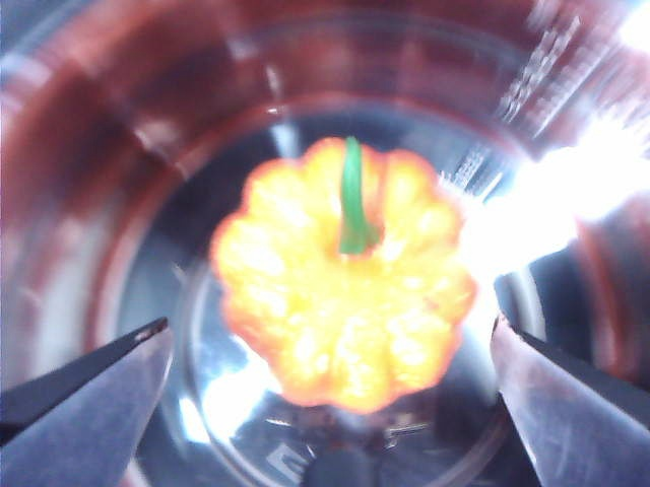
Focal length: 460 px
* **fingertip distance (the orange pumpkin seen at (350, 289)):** 1.7 cm
